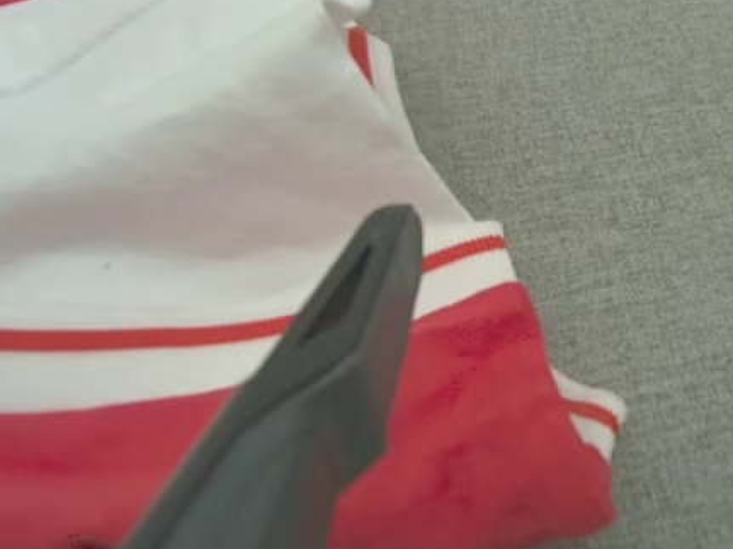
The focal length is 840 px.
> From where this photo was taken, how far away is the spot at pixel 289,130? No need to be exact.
about 14 cm
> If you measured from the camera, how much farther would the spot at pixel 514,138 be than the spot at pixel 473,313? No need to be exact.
about 5 cm
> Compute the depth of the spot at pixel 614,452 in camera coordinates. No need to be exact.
about 14 cm
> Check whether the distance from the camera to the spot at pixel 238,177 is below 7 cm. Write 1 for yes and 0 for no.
0
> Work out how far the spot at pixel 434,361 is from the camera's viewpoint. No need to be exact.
about 13 cm
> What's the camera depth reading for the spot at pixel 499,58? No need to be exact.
about 21 cm
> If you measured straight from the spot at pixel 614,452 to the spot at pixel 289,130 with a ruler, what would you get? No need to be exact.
about 8 cm
